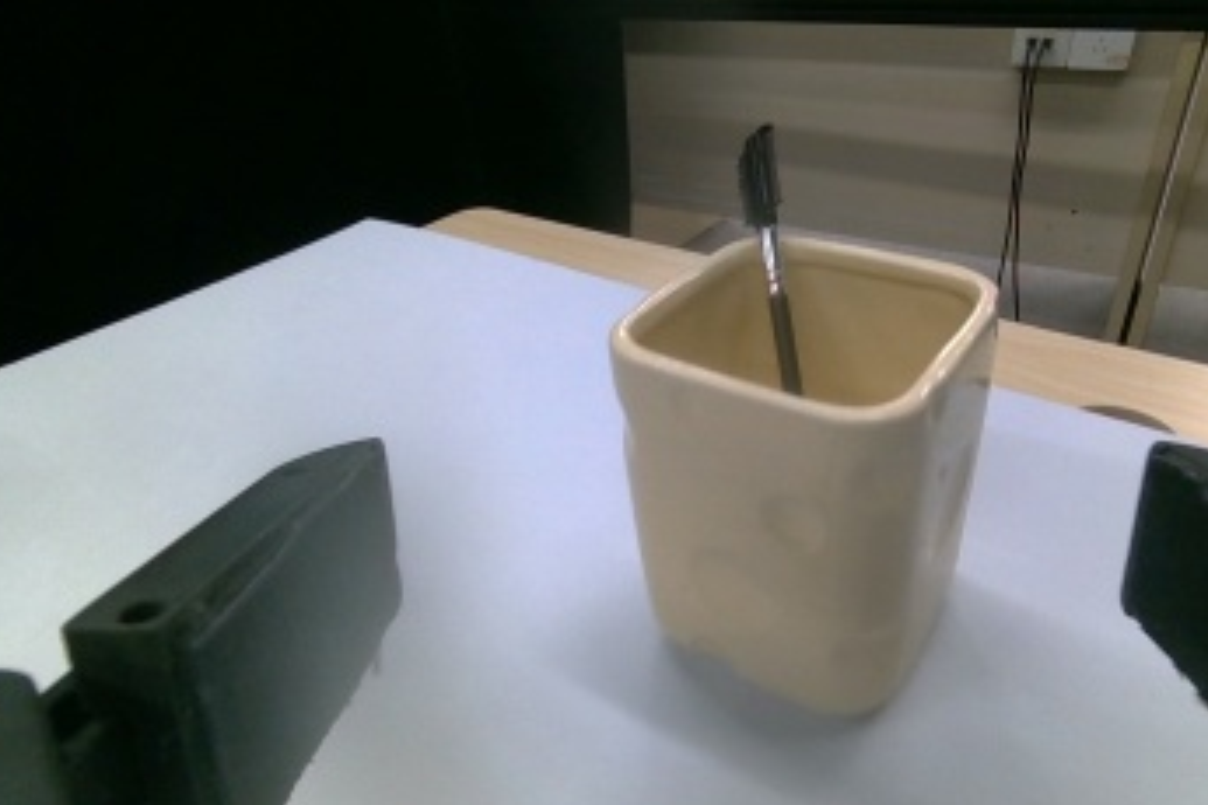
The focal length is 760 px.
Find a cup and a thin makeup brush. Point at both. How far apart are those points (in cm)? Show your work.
Cup: at (800, 491), depth ≈ 16.8 cm
Thin makeup brush: at (758, 159), depth ≈ 22.5 cm
Offset across the image ≈ 9.3 cm
Depth offset = 22.5 − 16.8 = 5.7 cm
Straight-line distance = √(offset across the image² + depth offset²) = √(9.3² + 5.7²) = 10.9 cm
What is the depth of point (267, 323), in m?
0.464
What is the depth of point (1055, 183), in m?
1.292
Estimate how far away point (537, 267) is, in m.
0.497
